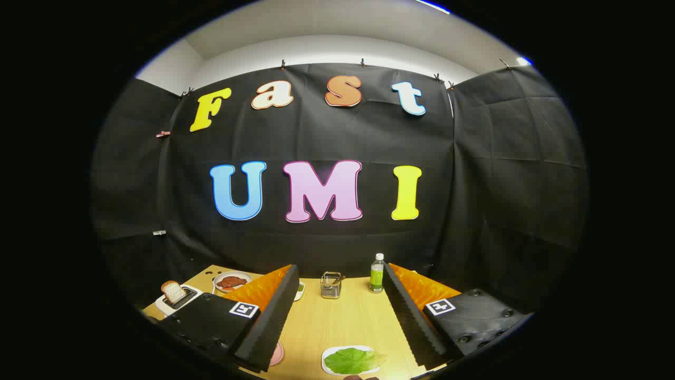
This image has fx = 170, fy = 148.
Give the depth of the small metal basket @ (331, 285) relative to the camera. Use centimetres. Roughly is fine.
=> 57 centimetres.
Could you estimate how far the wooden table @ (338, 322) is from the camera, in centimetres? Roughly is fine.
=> Roughly 42 centimetres from the viewpoint.
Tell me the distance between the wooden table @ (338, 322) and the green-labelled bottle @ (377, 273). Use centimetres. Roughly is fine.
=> approx 25 centimetres
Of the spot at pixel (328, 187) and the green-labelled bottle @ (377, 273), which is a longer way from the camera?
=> The spot at pixel (328, 187) is deeper.
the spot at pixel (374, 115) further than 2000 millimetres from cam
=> No
